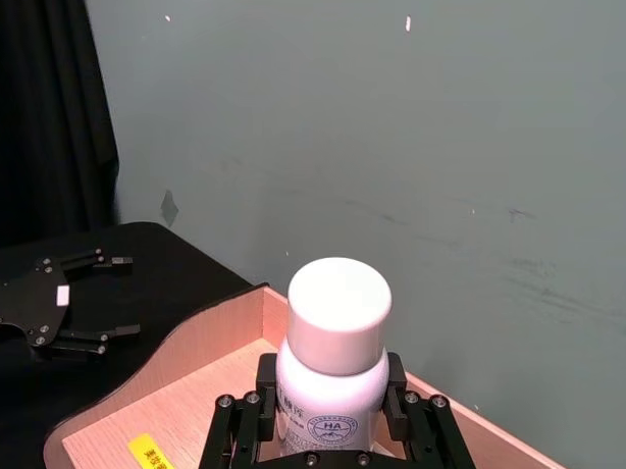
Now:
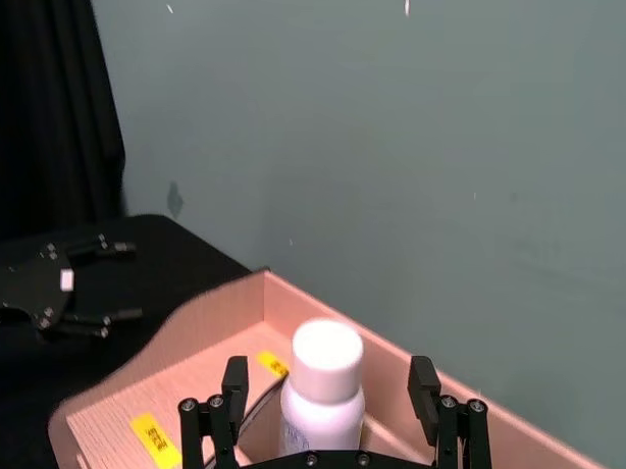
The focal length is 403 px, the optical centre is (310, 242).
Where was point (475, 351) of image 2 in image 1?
[473, 366]
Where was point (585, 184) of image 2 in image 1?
[584, 203]
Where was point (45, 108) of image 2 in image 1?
[38, 114]
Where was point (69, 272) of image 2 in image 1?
[66, 287]
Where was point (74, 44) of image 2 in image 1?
[69, 50]
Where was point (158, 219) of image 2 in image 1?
[152, 227]
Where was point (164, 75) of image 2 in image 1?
[160, 84]
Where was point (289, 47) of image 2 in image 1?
[288, 60]
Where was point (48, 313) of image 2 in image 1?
[43, 330]
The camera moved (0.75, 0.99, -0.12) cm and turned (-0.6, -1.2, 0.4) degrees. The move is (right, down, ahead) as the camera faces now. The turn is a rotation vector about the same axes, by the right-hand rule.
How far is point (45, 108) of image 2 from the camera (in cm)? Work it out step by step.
Match in image 1: (38, 114)
Lens distortion: small
With the camera's turn undone = (38, 114) rotated by (0.6, 1.2, -0.4) degrees = (48, 113)
Parallax in y = 113 - 108 = 5 px, too small to triangulate
Estimated depth ~ 80.5 cm
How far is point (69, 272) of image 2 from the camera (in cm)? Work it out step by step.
Match in image 1: (66, 287)
Lens distortion: small
With the camera's turn undone = (66, 287) rotated by (0.6, 1.2, -0.4) degrees = (78, 284)
Parallax in y = 284 - 272 = 12 px
Pixels from centre = 284 - 242 = 42 px
Depth = (focal length * move down - pixels from centre * move ahead) / parallax = (403 * 0.99 - 42 * (-0.12)) / 12 = (398.97 - (-5.04)) / 12 = 404.01 / 12 = 33.7 cm
